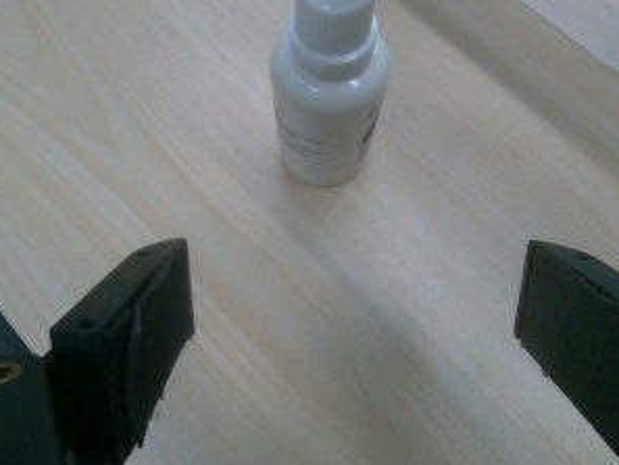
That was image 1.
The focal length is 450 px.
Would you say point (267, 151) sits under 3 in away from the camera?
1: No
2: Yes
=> 1: No
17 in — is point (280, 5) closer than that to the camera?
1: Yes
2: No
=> 1: Yes
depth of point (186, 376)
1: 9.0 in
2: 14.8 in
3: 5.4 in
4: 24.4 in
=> 3: 5.4 in
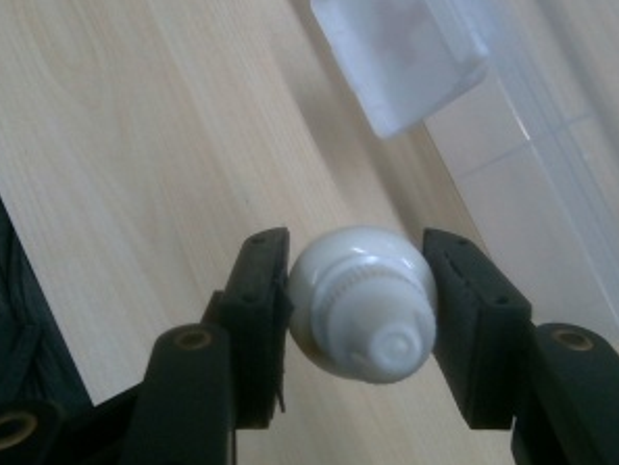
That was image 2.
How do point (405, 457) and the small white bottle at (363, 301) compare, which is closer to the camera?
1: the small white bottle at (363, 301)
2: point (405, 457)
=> 1: the small white bottle at (363, 301)
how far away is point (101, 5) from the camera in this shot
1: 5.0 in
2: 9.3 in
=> 2: 9.3 in
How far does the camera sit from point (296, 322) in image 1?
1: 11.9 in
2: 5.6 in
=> 2: 5.6 in
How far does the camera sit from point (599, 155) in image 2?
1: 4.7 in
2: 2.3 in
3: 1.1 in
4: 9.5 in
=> 4: 9.5 in
